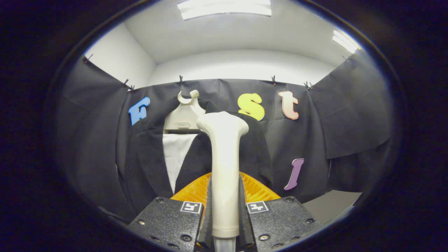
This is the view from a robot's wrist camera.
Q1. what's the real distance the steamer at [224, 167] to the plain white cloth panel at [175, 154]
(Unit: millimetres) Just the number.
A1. 153

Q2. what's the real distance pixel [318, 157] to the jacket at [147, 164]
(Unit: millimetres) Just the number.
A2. 1064

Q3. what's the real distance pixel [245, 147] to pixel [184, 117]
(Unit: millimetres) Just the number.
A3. 171

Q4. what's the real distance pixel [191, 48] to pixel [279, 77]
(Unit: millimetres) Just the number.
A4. 1644

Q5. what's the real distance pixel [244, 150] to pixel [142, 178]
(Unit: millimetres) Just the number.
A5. 255

